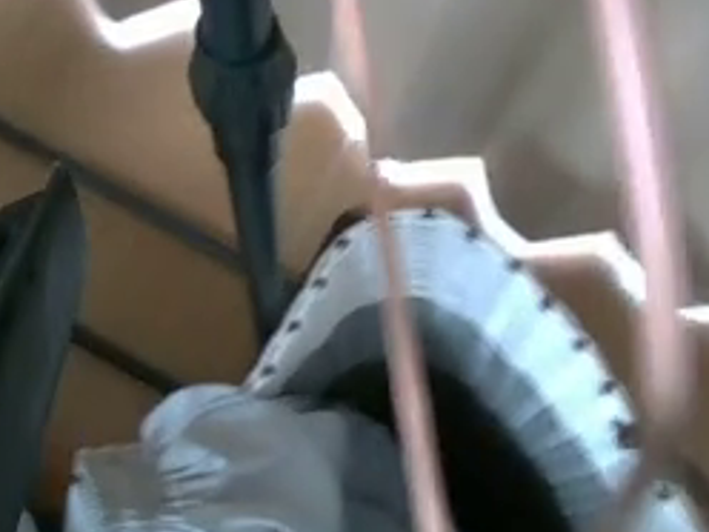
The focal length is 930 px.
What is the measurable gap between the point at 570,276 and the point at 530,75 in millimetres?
307

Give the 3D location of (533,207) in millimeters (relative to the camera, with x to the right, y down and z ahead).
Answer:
(197, -66, 1028)

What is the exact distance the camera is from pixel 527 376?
734mm

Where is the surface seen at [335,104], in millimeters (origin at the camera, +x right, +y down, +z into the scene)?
(-21, -183, 1048)

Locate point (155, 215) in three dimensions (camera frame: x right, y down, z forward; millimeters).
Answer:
(-218, -56, 1021)

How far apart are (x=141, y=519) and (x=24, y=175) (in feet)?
1.996

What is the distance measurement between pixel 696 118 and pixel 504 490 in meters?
0.382

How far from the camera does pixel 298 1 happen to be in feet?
2.958

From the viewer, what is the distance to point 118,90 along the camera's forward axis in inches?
41.24

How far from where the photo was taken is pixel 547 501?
816 millimetres

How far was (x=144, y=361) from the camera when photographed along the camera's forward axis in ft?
3.265

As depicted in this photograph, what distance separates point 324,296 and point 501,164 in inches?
14.08

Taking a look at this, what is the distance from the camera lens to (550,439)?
2.484ft

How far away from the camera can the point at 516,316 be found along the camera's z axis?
26.97 inches

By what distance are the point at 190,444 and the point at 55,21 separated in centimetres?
67.7

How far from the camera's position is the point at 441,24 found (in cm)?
79.9

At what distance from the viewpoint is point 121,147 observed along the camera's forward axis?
3.392 ft
